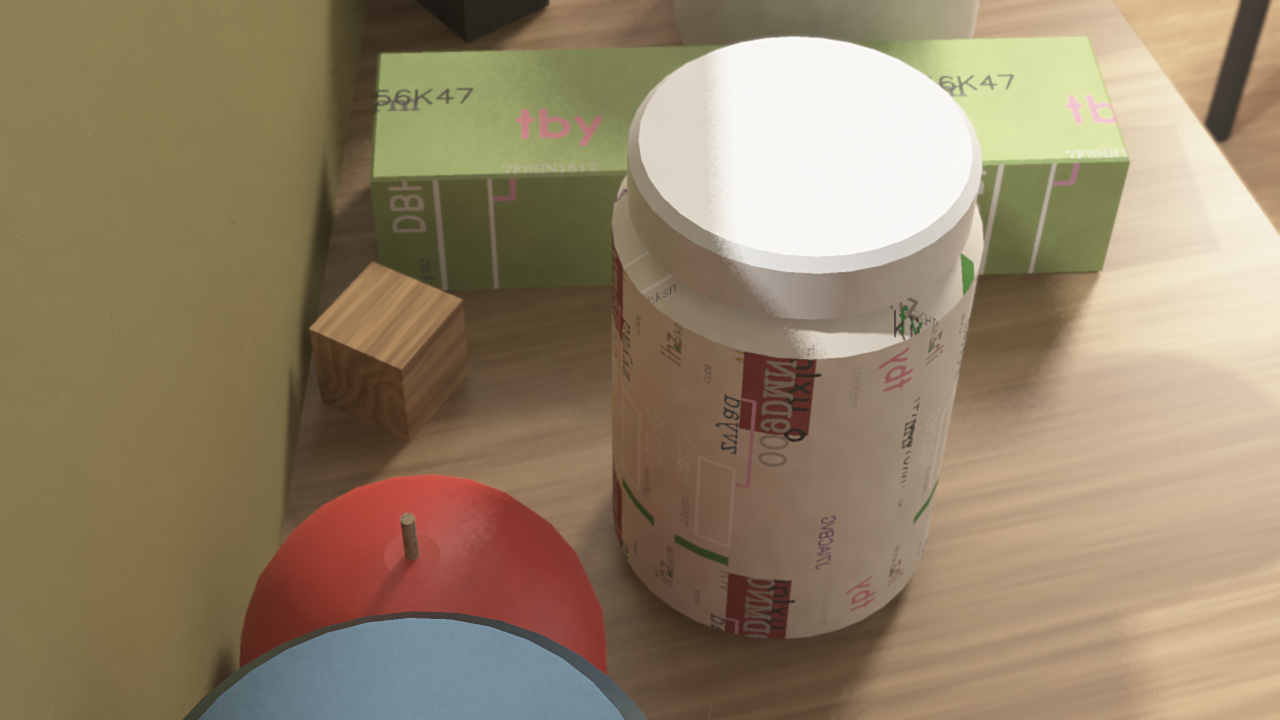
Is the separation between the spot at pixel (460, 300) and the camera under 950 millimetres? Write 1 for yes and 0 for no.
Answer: 1
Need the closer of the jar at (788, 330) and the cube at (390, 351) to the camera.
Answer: The jar.
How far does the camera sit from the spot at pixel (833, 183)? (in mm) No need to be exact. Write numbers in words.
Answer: Three hundred thirty-three millimetres.
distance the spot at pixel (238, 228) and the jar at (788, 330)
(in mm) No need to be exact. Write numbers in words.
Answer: One hundred ten millimetres.
